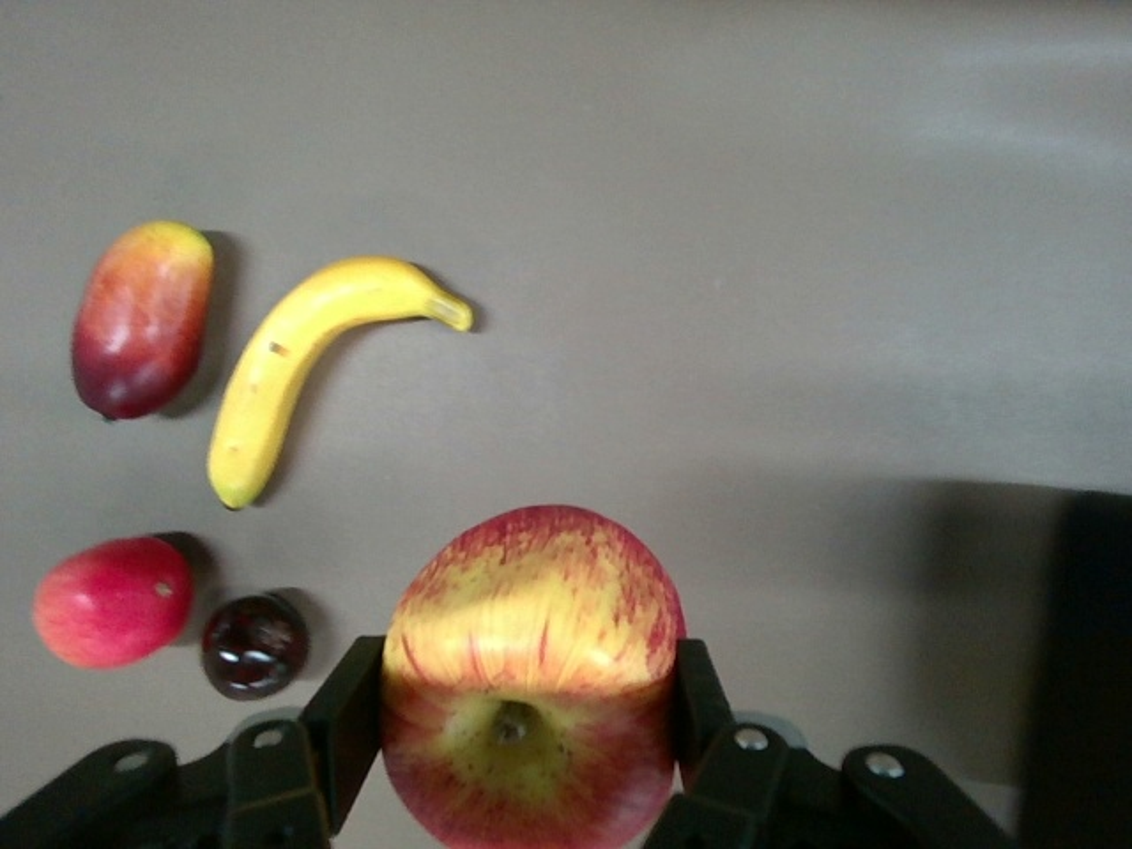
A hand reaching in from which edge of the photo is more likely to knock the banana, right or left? left
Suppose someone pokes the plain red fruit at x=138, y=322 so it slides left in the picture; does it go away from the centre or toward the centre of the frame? away from the centre
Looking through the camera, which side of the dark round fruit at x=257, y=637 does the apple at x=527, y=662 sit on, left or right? right
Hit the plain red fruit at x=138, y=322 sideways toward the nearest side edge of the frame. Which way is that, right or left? left
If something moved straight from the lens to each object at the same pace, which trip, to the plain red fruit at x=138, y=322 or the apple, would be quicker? the apple
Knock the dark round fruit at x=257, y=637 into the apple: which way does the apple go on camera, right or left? right
